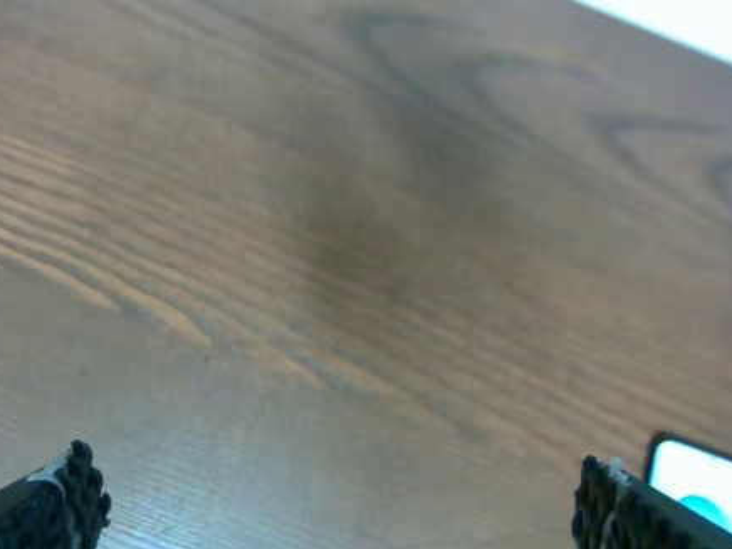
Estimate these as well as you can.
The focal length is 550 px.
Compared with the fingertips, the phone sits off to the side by 22.8 cm to the right.
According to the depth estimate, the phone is 34.2 cm from the camera.
